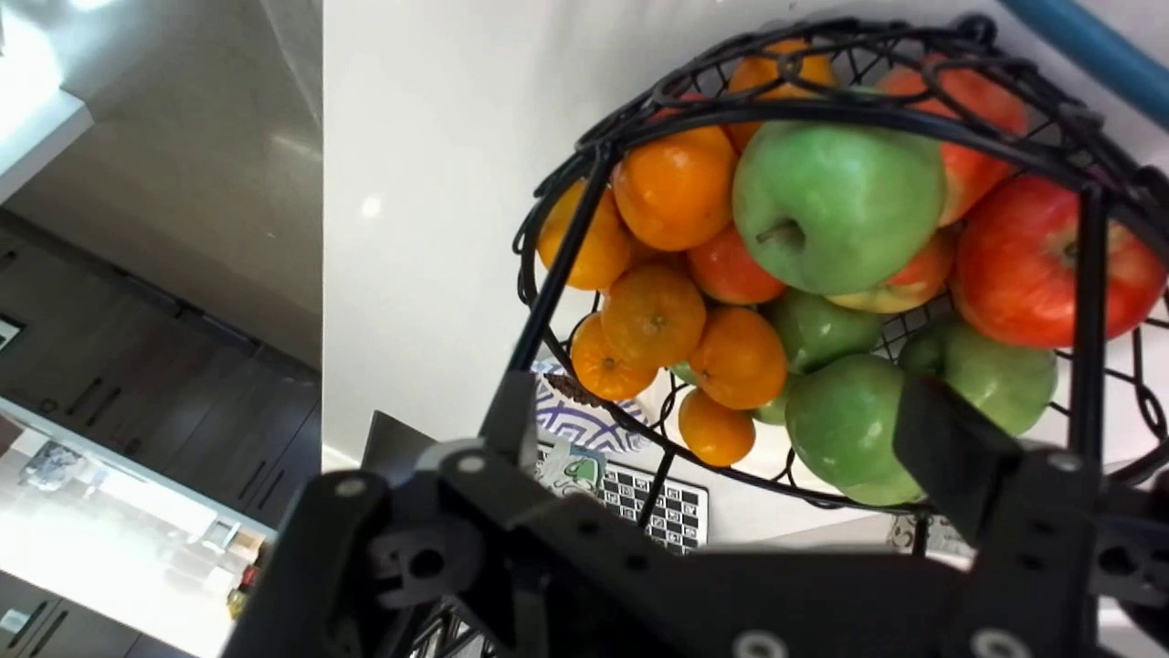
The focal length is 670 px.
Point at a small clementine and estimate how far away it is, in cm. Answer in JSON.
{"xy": [716, 429], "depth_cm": 41.4}
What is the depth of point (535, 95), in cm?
39.4
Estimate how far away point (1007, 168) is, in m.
0.267
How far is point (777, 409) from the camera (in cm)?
40.9
